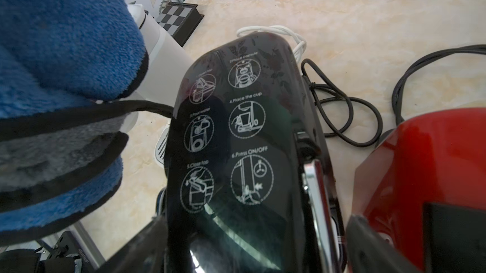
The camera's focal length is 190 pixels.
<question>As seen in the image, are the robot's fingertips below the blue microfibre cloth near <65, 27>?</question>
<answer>yes</answer>
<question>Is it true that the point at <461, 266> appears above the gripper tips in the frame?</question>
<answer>no</answer>
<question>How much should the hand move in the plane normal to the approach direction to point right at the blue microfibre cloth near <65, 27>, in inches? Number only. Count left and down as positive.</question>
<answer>+3.2, -3.4</answer>
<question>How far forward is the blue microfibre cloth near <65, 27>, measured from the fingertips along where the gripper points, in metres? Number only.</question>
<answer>0.024</answer>
